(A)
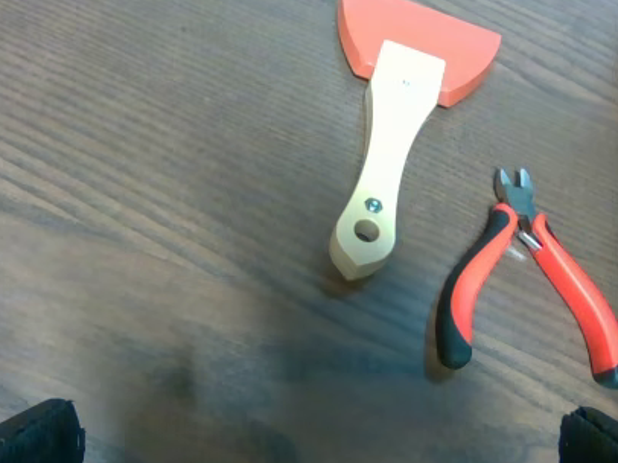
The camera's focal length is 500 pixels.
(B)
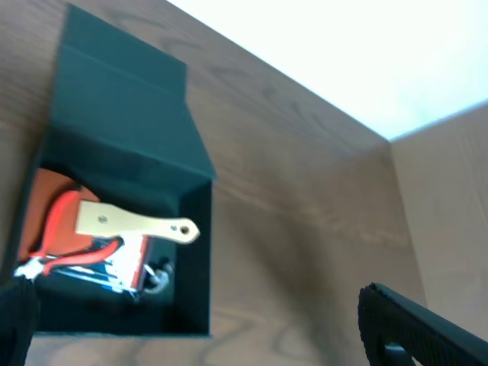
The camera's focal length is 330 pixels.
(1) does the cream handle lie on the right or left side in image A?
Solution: right
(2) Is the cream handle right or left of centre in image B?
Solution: left
